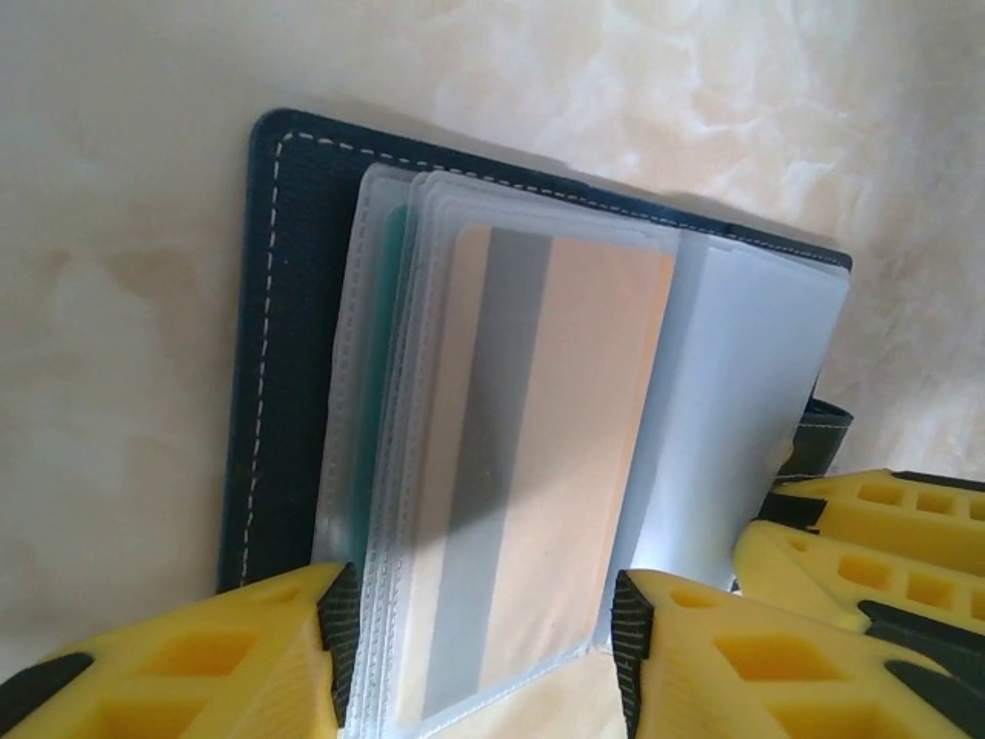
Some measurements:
The gripper, to aim squarely at the sleeved beige grey-striped credit card at (570, 430), must move in the image up.
Only counting the approach direction, the sleeved beige grey-striped credit card at (570, 430) is forward of the fingertip plane by 0.03 m.
